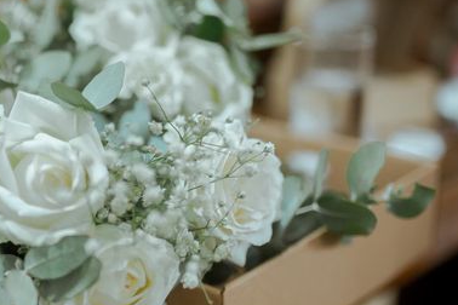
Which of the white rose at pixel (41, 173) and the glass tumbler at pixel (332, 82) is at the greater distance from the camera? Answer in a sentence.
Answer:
Seen from the camera, of the white rose at pixel (41, 173) and the glass tumbler at pixel (332, 82) the further one is the glass tumbler.
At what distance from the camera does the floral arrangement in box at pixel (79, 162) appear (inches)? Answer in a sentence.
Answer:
From the viewpoint of this photo, the floral arrangement in box at pixel (79, 162) is 22 in away.
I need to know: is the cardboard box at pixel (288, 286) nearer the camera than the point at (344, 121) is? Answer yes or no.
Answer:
yes
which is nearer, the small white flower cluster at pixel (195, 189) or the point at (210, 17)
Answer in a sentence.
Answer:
When the small white flower cluster at pixel (195, 189) and the point at (210, 17) are compared by distance to the camera, the closer is the small white flower cluster at pixel (195, 189).
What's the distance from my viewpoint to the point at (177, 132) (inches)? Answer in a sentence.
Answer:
Along the camera's viewing axis, the point at (177, 132) is 24 in out.
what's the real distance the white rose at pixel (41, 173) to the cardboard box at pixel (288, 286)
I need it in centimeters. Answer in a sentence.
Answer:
The direct distance between the white rose at pixel (41, 173) and the cardboard box at pixel (288, 286) works out to 19 cm.
